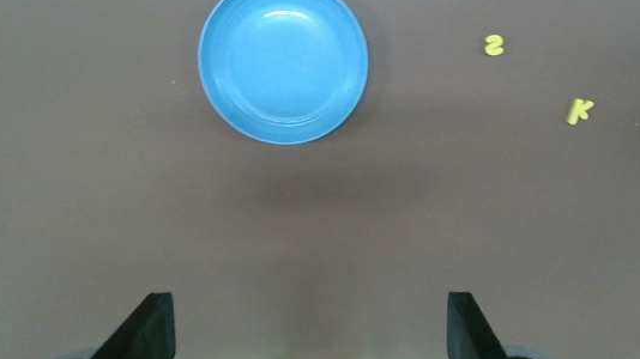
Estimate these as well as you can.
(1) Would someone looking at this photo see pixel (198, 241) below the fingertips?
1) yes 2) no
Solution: 2) no
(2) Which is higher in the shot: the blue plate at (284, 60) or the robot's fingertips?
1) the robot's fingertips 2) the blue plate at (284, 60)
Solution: 2) the blue plate at (284, 60)
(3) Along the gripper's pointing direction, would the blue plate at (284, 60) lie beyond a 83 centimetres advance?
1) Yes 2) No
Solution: 2) No
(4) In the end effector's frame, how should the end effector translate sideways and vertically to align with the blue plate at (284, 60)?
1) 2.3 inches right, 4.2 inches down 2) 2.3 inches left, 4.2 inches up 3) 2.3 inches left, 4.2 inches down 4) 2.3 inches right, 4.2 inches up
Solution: 2) 2.3 inches left, 4.2 inches up
